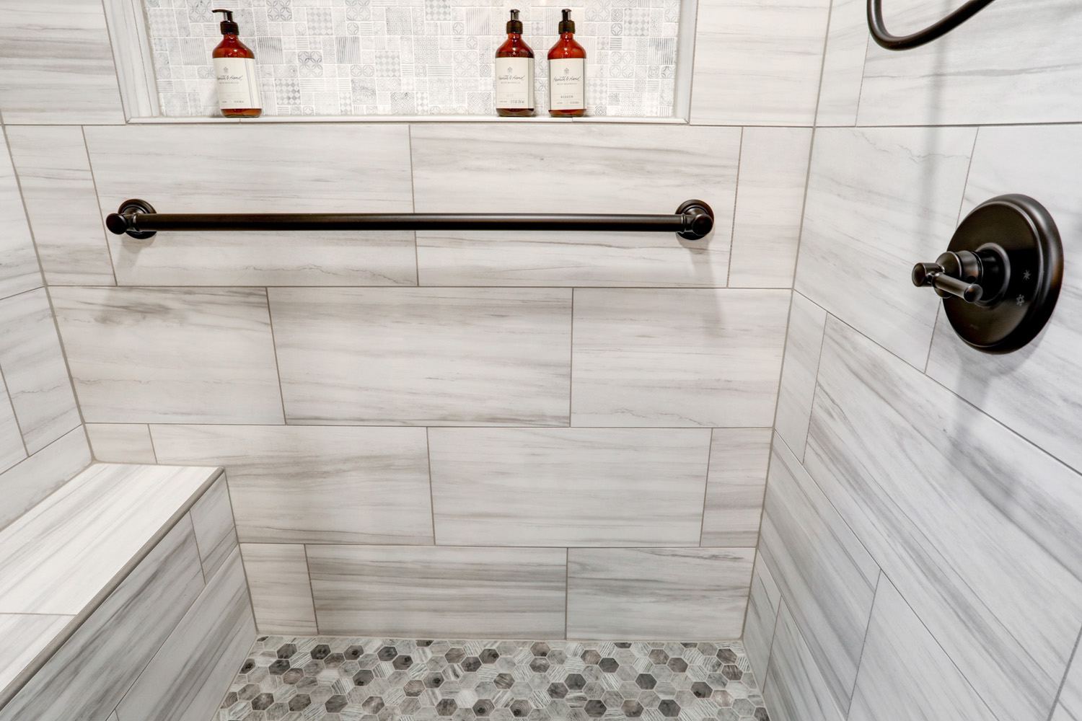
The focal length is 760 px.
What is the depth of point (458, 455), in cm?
162.8
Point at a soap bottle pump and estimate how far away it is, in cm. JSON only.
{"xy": [236, 73], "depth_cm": 139.0}
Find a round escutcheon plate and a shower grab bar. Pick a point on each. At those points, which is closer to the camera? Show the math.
Round escutcheon plate: at (1021, 274), depth ≈ 87.3 cm
Shower grab bar: at (153, 220), depth ≈ 137.7 cm
Comparison: 87.3 < 137.7
Closer to the camera: round escutcheon plate
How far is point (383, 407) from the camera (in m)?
1.595
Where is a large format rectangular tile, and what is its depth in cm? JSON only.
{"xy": [259, 188], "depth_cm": 144.6}
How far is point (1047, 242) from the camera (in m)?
0.846
